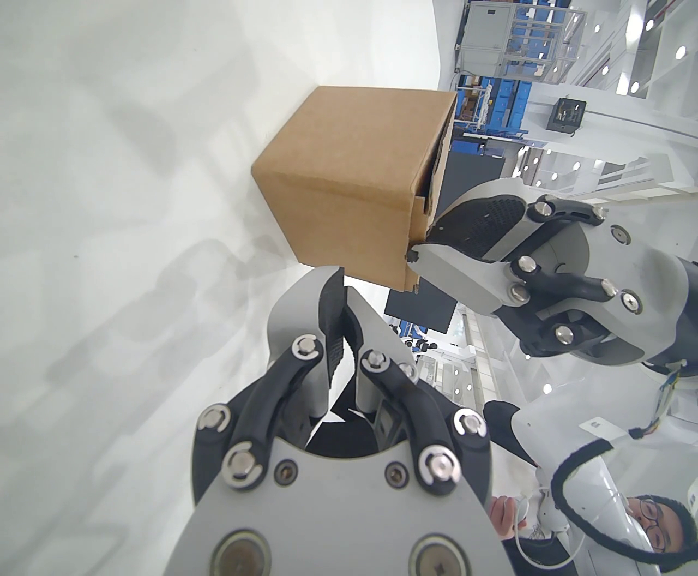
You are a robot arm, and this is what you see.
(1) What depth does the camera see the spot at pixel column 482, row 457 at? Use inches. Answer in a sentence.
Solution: The camera is separated from the spot at pixel column 482, row 457 by 2.6 inches.
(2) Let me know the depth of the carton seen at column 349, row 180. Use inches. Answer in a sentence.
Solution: Seen from the camera, the carton seen at column 349, row 180 lies at a depth of 4.4 inches.
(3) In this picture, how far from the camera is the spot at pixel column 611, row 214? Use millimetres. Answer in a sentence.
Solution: Looking through the camera, the spot at pixel column 611, row 214 is about 125 millimetres away.
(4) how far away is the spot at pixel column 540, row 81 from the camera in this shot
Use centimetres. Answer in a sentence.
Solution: The spot at pixel column 540, row 81 lies at roughly 492.7 centimetres from the camera.
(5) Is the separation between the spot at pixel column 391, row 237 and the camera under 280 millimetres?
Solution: Yep
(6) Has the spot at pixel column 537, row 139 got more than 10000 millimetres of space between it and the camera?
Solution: Nope
